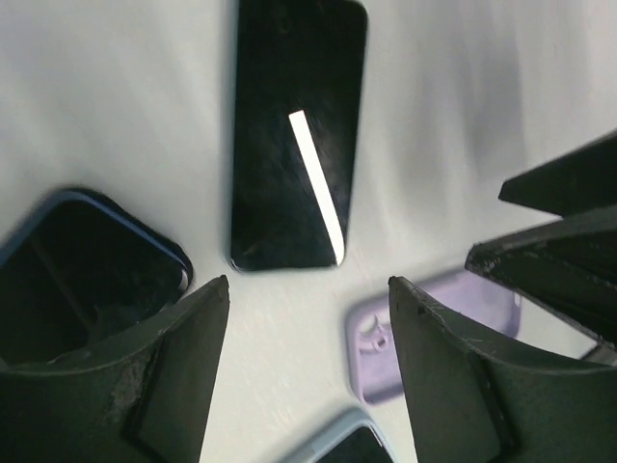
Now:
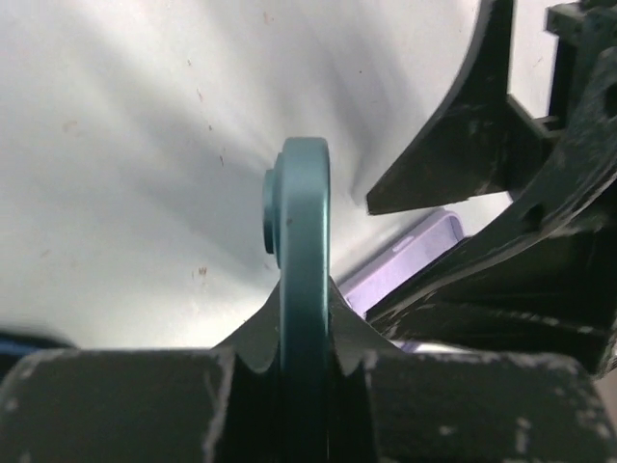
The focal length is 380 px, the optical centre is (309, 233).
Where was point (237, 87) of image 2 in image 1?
[383, 93]
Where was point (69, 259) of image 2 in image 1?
[214, 187]
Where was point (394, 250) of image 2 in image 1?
[461, 278]
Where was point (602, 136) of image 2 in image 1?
out of view
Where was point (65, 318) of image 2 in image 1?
[193, 233]
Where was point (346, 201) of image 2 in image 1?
[435, 219]
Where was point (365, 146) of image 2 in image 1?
[466, 177]
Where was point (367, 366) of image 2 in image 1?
on the gripper
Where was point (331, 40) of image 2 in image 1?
[467, 78]
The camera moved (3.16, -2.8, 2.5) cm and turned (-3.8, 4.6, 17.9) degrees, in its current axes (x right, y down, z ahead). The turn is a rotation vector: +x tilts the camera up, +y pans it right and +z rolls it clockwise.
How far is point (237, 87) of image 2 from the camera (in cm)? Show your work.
In image 1: (383, 93)
Lens distortion: small
Without the rotation = (383, 93) rotated by (3.8, -4.6, -17.9) degrees = (303, 53)
Parallax in x = 303 - 237 = 66 px
Pixels from centre = 303 - 309 = -6 px
Depth = (focal length * move right - pixels from centre * move ahead) / parallax = (380 * 3.16 - (-6) * 2.5) / 66 = (1200.8 - (-15)) / 66 = 1215.8 / 66 = 18.4 cm
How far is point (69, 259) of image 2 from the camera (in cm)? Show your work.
In image 1: (214, 187)
Lens distortion: small
Without the rotation = (214, 187) rotated by (3.8, -4.6, -17.9) degrees = (166, 198)
Parallax in x = 166 - 69 = 97 px
Pixels from centre = 166 - 309 = -143 px
Depth = (focal length * move right - pixels from centre * move ahead) / parallax = (380 * 3.16 - (-143) * 2.5) / 97 = (1200.8 - (-357.5)) / 97 = 1558.3 / 97 = 16.1 cm
